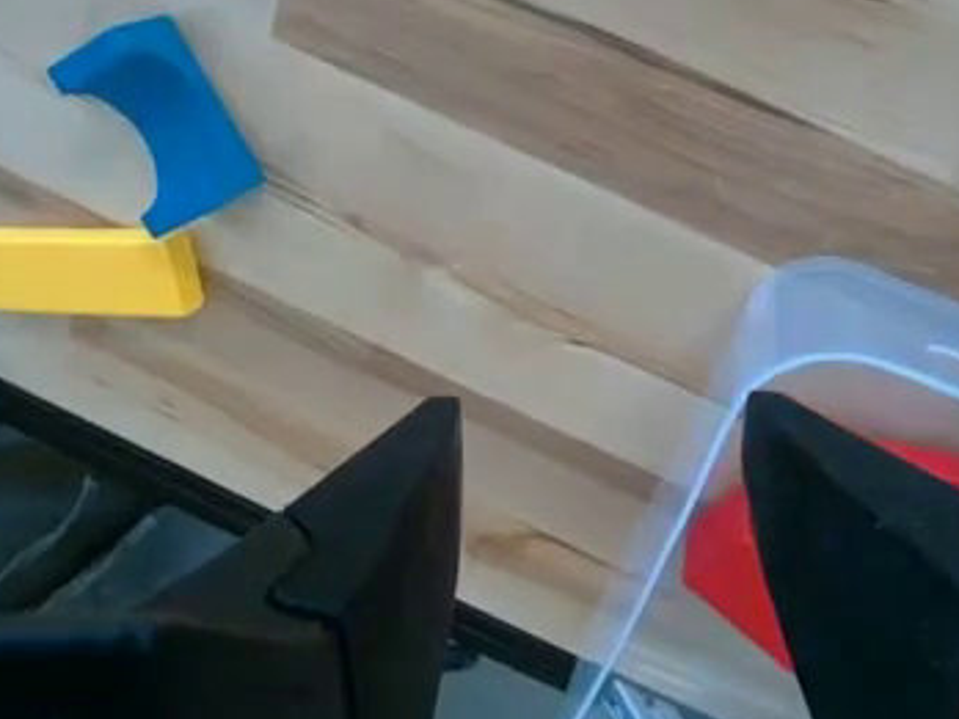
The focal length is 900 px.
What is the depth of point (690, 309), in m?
0.287
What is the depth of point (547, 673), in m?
0.361
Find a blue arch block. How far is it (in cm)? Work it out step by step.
Position in the image: (133, 67)
Opposite edges: (102, 35), (213, 209)
Apparent size = √((213 − 102)² + (209 − 35)²) = 206 px
Actual size ≈ 6.1 cm
Depth = focal length × actual size / apparent size = 900 × 6.1 / 206 = 26.7 cm
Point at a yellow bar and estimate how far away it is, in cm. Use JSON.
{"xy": [42, 271], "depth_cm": 32.1}
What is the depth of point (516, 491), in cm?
32.8
